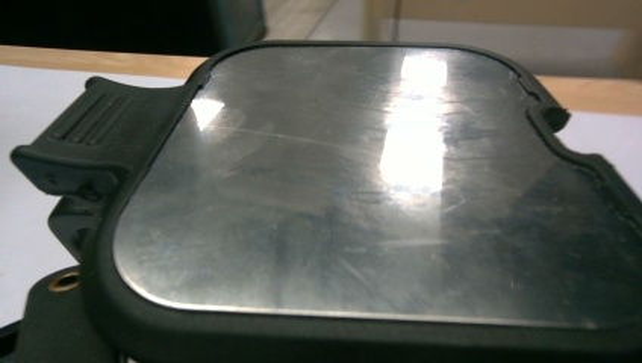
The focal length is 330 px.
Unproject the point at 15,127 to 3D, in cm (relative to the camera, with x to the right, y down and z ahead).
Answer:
(-24.4, -4.3, 26.2)

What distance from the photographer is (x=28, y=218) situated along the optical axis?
192mm

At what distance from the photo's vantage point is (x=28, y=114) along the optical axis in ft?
0.905

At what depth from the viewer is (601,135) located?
20.7cm

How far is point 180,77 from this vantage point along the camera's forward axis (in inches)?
13.68

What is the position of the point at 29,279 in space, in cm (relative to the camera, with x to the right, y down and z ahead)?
(-14.5, 4.9, 16.3)

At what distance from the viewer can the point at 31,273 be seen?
0.543ft

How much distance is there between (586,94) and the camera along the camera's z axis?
0.904 ft

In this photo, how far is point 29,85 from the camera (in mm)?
314

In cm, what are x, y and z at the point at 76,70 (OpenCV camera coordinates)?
(-27.7, -12.6, 37.1)

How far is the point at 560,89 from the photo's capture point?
0.283m

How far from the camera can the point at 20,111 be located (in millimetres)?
281
